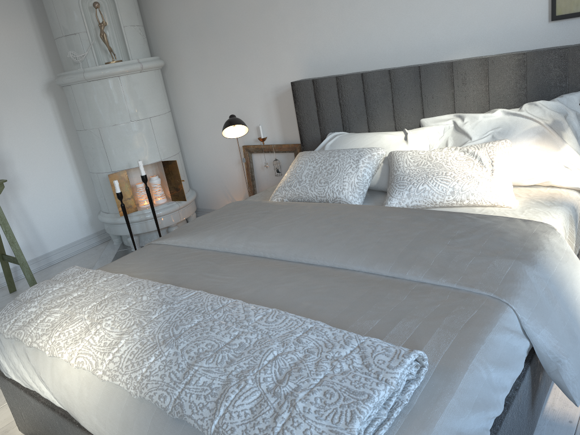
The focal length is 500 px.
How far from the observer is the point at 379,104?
275cm

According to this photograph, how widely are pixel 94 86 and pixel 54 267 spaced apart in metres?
1.39

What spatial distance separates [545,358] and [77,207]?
364 centimetres

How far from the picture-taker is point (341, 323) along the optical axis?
131 cm

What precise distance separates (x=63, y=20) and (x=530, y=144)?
2.97m

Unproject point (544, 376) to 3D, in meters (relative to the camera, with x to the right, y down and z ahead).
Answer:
(0.80, 0.47, 1.58)

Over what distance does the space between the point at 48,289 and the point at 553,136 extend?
204cm

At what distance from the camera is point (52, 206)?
3.88m

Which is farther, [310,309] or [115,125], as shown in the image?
[115,125]

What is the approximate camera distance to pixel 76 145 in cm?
398

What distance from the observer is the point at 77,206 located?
4.03 meters

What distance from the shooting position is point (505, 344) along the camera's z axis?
124cm

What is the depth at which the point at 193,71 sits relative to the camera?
12.4 feet

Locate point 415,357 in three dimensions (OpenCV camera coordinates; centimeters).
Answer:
(26, 28, 106)

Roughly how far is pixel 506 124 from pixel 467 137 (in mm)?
186

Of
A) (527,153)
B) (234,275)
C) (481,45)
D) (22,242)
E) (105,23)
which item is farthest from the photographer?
(22,242)

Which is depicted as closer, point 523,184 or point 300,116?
point 523,184

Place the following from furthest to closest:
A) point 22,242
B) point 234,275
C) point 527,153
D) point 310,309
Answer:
1. point 22,242
2. point 527,153
3. point 234,275
4. point 310,309

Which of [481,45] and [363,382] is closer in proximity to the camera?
[363,382]

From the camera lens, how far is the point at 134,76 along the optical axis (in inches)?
136

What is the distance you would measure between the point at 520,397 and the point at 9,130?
3.64 meters

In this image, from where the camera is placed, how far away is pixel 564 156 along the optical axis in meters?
2.05

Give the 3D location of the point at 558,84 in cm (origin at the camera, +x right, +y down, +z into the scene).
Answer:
(117, -62, 219)
